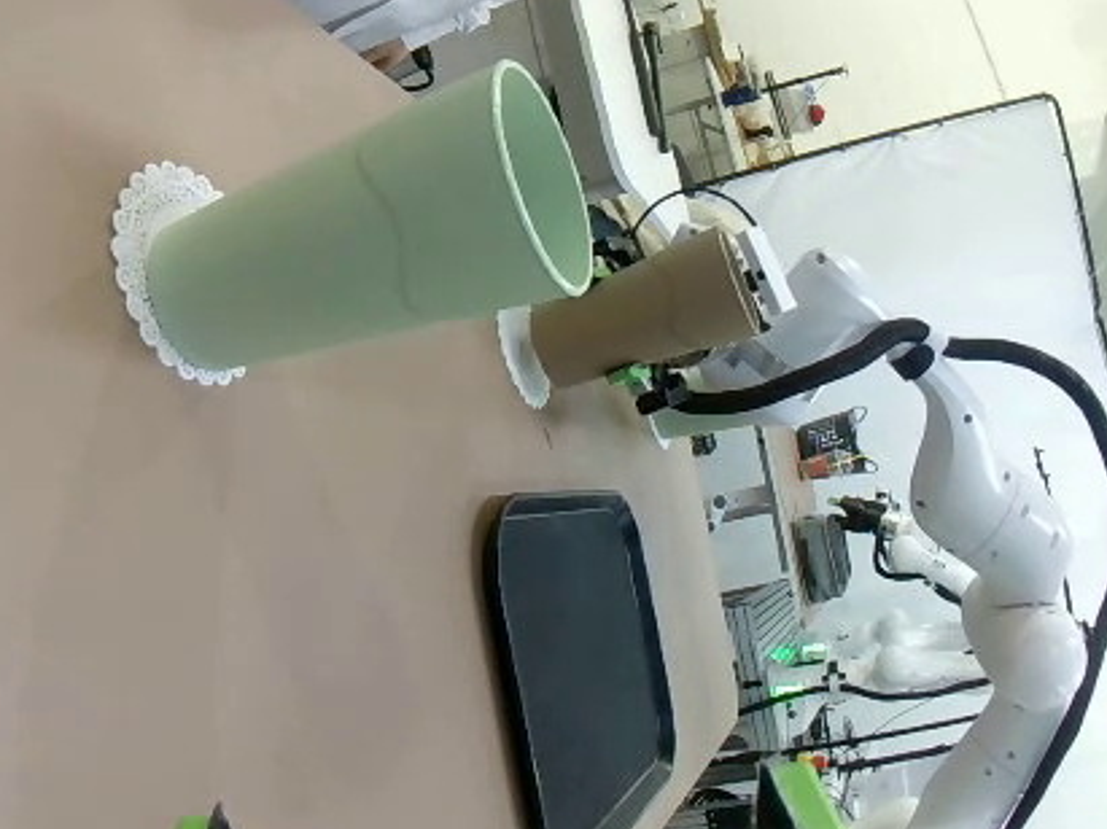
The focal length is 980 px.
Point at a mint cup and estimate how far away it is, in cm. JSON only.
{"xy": [448, 213], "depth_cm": 30.6}
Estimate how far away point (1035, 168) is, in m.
3.281
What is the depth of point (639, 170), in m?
1.493
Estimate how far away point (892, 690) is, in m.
2.343
